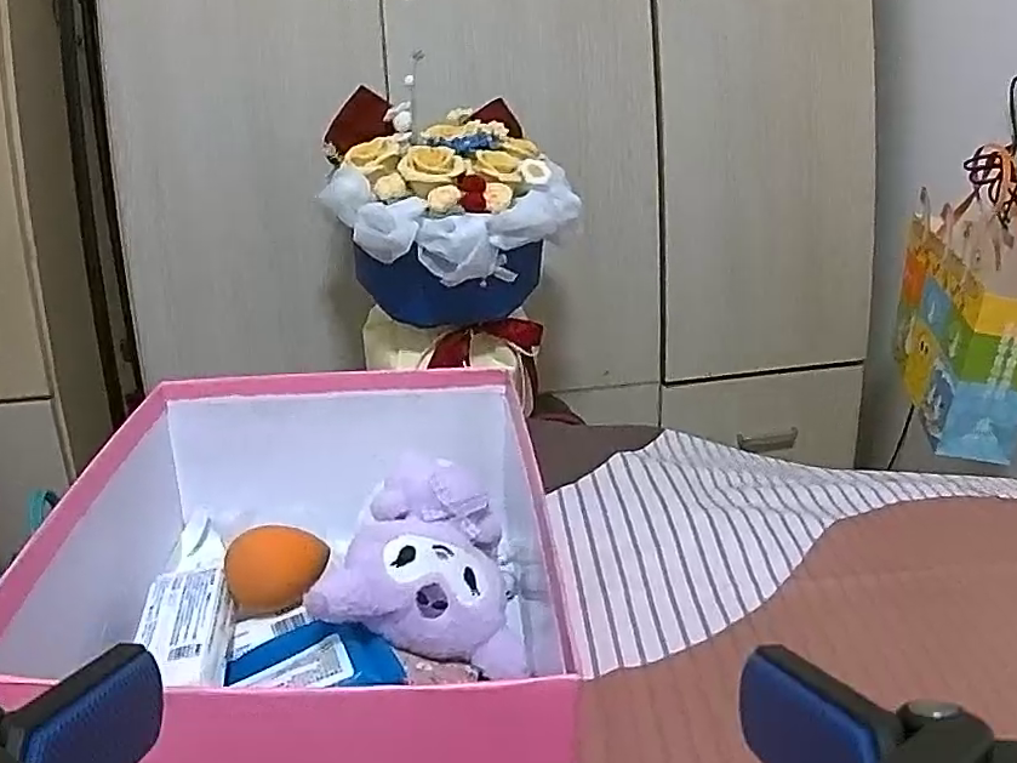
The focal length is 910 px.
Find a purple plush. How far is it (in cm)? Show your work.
Location: (415, 582)
Edges: (410, 651), (453, 519)
Size in the image = √((453 - 410)² + (651 - 519)²) = 139 px
True size ≈ 6.5 cm
Depth = focal length · true size / size in the image = 910 · 6.5 / 139 = 42.6 cm
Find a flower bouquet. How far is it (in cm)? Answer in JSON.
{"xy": [447, 210], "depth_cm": 87.1}
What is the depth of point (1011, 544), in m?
0.51
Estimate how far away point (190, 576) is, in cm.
42.3
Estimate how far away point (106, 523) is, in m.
0.42
